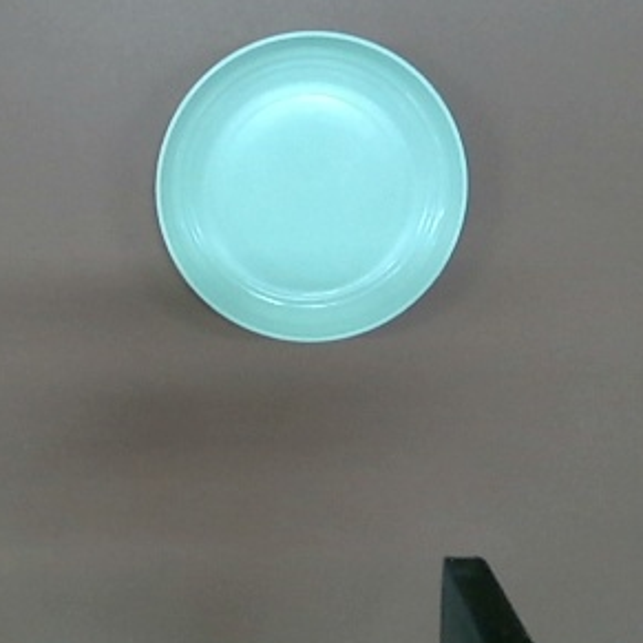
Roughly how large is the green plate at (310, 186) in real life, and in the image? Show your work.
True size ≈ 19.8 cm
Opposite edges: (155, 186), (469, 186)
Apparent size = 469 − 155 = 314 px
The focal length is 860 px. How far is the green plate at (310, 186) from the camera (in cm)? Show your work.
Distance from the camera = focal length × true size / apparent size = 860 × 19.8 / 314 = 54.2 cm
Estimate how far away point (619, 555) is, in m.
0.620
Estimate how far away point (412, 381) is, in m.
0.593
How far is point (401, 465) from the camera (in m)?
0.604
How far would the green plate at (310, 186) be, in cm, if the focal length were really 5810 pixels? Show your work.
Distance from the camera = focal length × true size / apparent size = 5810 × 19.8 / 314 = 366.4 cm
